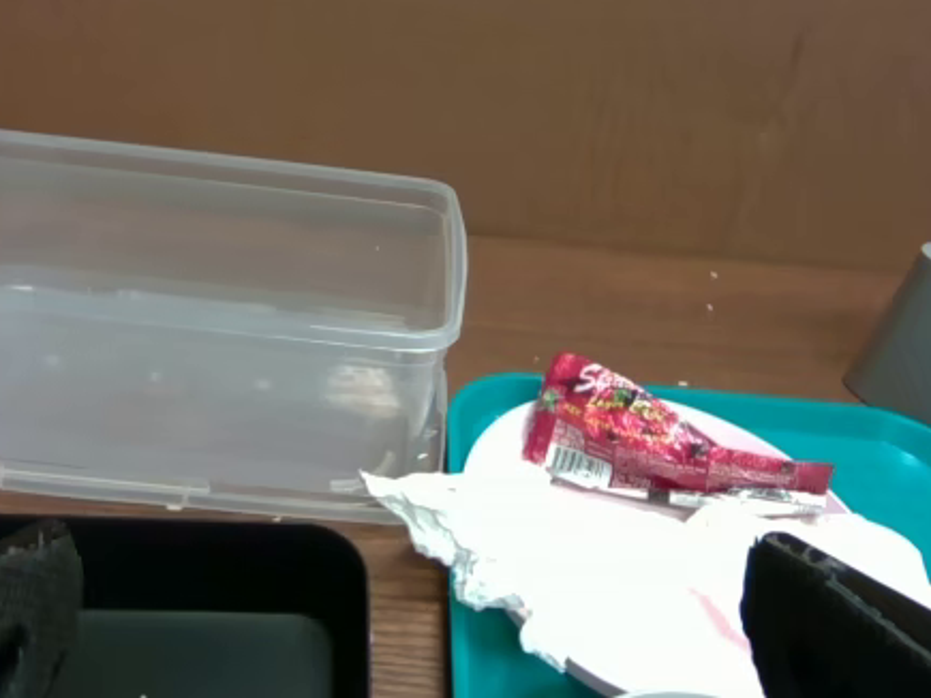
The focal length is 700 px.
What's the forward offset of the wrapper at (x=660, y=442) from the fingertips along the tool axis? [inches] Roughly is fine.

I'd say 8 inches.

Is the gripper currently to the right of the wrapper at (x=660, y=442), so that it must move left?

no

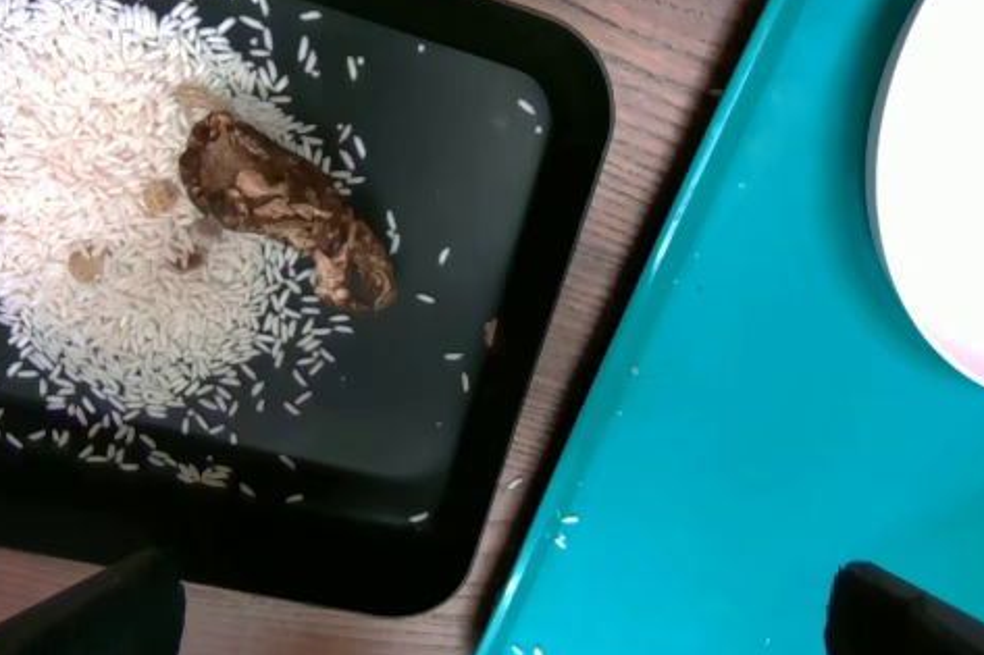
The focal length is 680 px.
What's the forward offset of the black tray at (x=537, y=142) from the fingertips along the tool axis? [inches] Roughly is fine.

I'd say 6 inches.

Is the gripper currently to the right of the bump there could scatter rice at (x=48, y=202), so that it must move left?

yes

